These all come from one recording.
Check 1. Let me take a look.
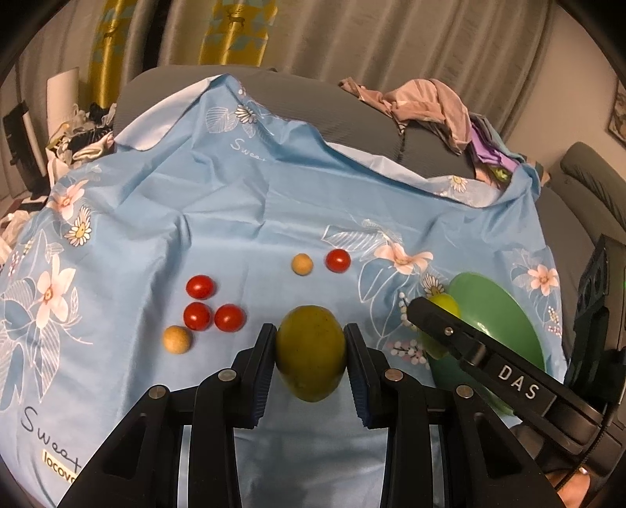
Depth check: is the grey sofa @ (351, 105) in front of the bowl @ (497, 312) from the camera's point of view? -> nope
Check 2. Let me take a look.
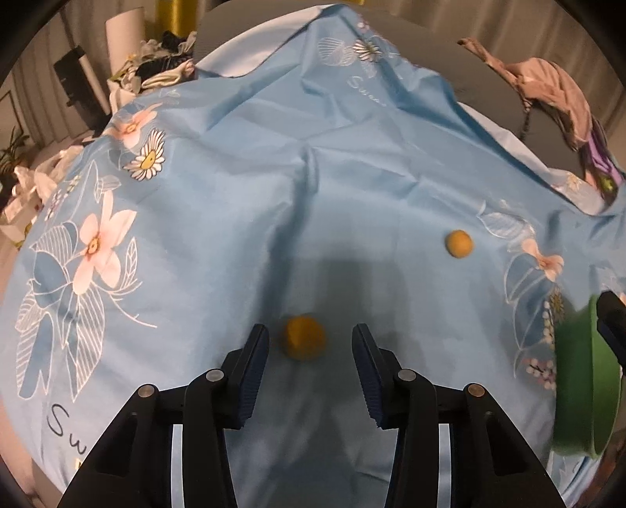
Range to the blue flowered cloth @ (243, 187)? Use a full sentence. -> The photo places the blue flowered cloth @ (243, 187) at a depth of 168 mm.
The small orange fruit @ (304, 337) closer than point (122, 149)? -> yep
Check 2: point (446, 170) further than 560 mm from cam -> nope
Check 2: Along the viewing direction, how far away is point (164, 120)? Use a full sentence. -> Looking through the camera, point (164, 120) is about 207 mm away.
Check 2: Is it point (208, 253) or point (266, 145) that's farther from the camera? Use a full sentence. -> For point (208, 253) versus point (266, 145), the deeper object is point (266, 145).
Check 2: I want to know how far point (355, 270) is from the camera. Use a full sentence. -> In camera coordinates, point (355, 270) has a depth of 181 mm.
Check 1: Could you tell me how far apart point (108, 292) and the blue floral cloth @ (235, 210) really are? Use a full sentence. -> Between point (108, 292) and the blue floral cloth @ (235, 210), the distance is 191 mm.
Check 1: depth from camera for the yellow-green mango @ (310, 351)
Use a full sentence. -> In camera coordinates, the yellow-green mango @ (310, 351) has a depth of 96 mm.
